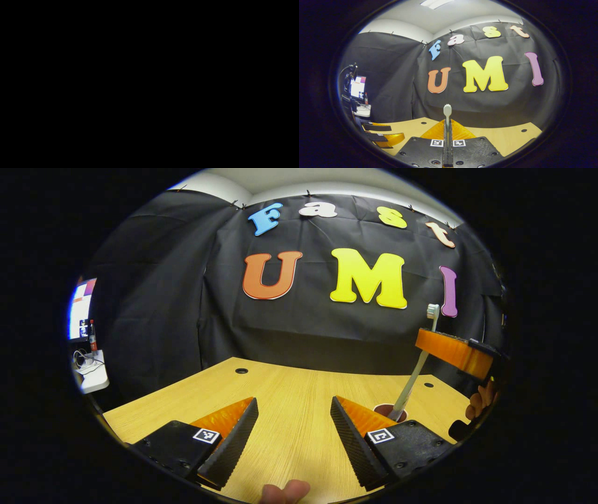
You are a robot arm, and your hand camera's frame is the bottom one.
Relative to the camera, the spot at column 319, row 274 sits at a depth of 0.579m.
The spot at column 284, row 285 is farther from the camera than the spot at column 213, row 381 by 0.221m.
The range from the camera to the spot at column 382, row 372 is 0.575m.
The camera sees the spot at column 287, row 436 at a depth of 0.229m.
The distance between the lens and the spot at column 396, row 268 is 0.486m.
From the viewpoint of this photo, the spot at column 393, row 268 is 0.491m away.
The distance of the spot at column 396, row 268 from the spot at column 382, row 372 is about 0.536m.
